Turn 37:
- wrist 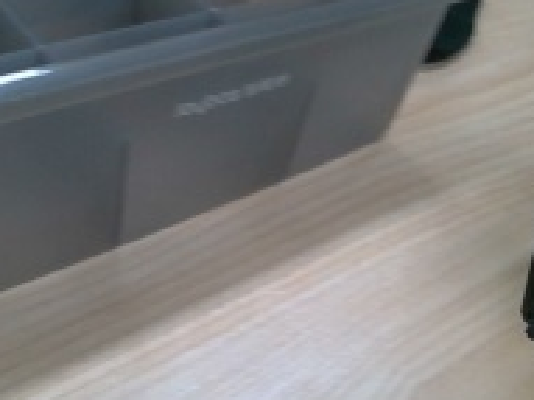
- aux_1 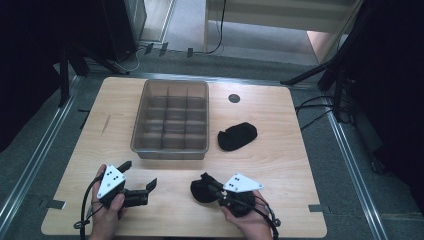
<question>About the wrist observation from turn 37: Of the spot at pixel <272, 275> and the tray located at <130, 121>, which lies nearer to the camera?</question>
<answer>The tray located at <130, 121></answer>
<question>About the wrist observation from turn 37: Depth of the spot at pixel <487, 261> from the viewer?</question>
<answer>Approx. 23.5 cm</answer>
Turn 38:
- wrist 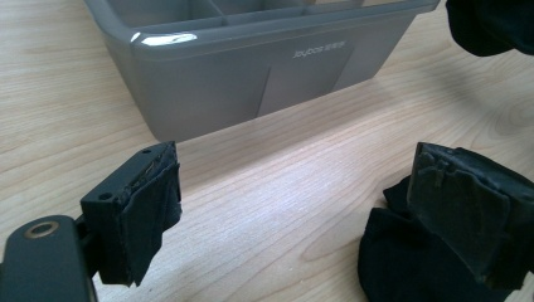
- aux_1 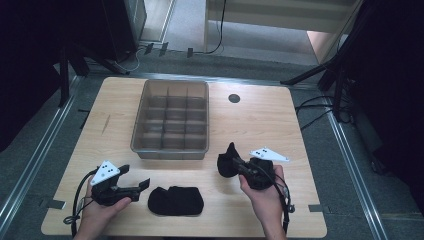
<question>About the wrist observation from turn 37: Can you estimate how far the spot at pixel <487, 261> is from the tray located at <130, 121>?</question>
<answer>Approx. 14.3 cm</answer>
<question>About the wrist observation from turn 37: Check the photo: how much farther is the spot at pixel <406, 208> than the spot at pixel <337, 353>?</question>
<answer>Approx. 5.9 cm</answer>
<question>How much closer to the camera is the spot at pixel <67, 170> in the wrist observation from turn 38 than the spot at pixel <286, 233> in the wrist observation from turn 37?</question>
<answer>7.4 cm</answer>
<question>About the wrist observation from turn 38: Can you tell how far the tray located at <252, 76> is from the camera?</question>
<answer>Approx. 15.9 cm</answer>
